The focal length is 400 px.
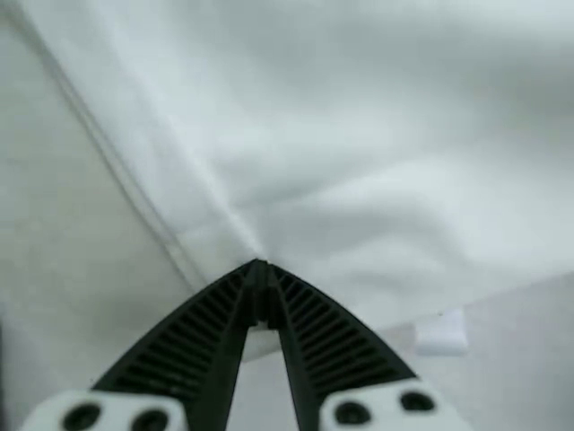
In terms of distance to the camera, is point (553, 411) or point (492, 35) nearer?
point (492, 35)

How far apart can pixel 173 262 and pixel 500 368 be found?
0.107 m

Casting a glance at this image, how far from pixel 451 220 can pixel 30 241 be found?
0.127m

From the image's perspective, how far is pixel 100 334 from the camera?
5.27 inches

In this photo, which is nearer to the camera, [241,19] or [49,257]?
[241,19]

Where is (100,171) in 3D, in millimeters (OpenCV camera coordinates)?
(-54, -13, 118)

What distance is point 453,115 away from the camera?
11.0cm

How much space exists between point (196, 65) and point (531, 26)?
0.086m

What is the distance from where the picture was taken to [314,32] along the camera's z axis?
0.340 ft

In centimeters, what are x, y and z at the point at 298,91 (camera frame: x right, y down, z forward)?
(0.3, -3.3, 10.9)

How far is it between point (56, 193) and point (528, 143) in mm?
136

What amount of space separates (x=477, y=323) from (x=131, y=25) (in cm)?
13.0

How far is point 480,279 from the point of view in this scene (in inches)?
4.72

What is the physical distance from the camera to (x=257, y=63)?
10.6 centimetres

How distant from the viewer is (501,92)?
107 mm

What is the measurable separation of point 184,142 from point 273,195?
0.095ft

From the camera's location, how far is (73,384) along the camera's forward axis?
14.1 cm

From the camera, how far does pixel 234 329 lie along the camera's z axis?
0.097 meters

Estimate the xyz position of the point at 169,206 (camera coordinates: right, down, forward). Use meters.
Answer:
(-0.035, -0.003, 0.119)

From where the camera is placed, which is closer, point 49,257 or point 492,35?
point 492,35

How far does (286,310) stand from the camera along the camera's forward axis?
0.100m
